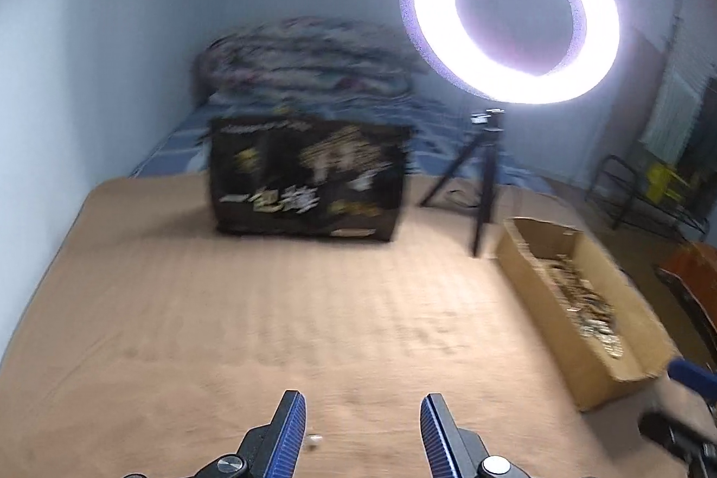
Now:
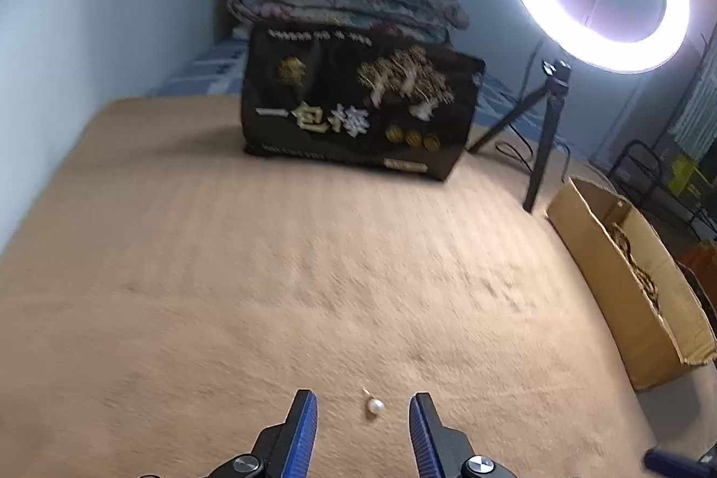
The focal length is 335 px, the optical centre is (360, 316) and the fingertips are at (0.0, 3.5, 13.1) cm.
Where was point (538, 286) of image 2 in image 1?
[474, 328]
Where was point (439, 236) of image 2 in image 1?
[377, 295]
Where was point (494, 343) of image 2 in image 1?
[422, 384]
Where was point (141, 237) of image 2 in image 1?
[134, 312]
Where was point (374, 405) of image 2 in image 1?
[314, 439]
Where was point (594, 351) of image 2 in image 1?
[530, 381]
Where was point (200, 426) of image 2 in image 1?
[184, 456]
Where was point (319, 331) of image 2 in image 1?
[273, 384]
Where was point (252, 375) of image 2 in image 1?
[222, 419]
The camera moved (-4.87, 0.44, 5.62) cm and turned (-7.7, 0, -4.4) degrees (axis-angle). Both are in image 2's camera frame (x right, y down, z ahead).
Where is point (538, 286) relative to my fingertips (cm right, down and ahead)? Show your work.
In image 1: (474, 328)
Lens distortion: too large to triangulate
Depth by eye ≈ 28.5 cm
Right of the camera ≈ 17.0 cm
Down from the camera ≈ -2.8 cm
Offset = (right, down, depth) − fingertips = (17.0, -2.8, 28.5) − (0.0, 3.5, 13.1) = (17.0, -6.3, 15.4) cm
Between the fingers? no
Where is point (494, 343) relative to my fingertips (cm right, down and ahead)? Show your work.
In image 1: (422, 384)
Lens distortion: too large to triangulate
Depth by eye ≈ 23.5 cm
Right of the camera ≈ 10.0 cm
Down from the camera ≈ 2.0 cm
Offset = (right, down, depth) − fingertips = (10.0, 2.0, 23.5) − (0.0, 3.5, 13.1) = (10.0, -1.5, 10.4) cm
Between the fingers? no
